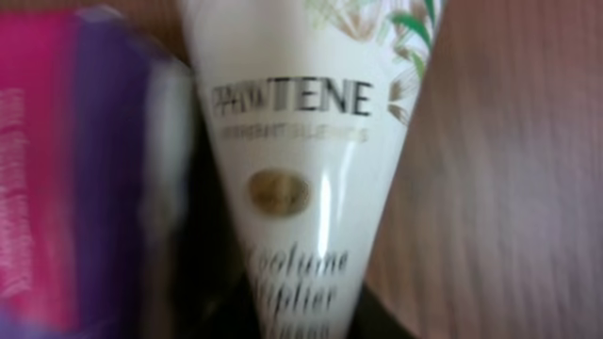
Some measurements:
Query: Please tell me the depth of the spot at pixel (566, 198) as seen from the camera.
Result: about 4.1 in
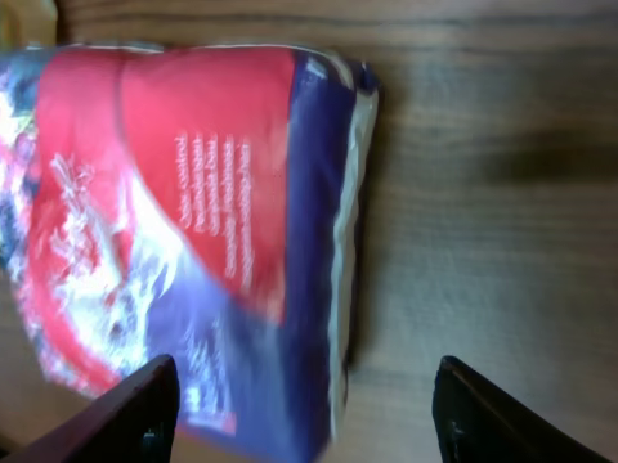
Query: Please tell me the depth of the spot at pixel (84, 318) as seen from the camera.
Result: about 5.1 in
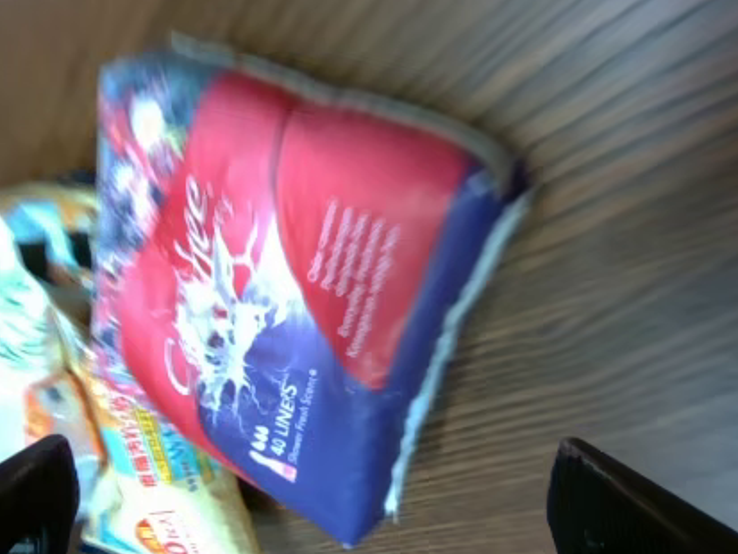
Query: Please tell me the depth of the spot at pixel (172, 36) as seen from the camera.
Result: about 8.6 in
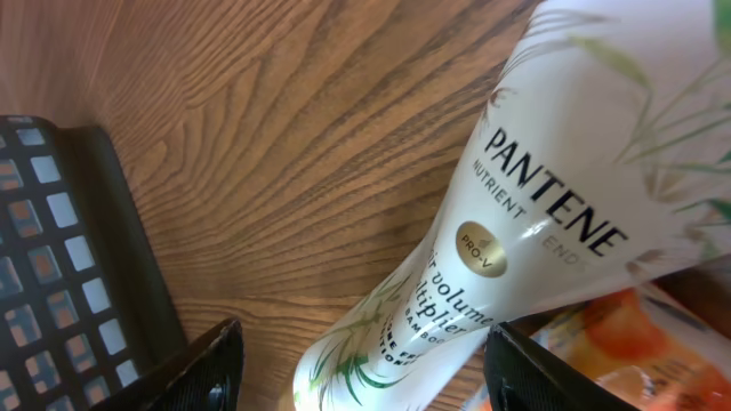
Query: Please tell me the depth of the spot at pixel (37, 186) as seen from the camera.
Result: about 11.0 in
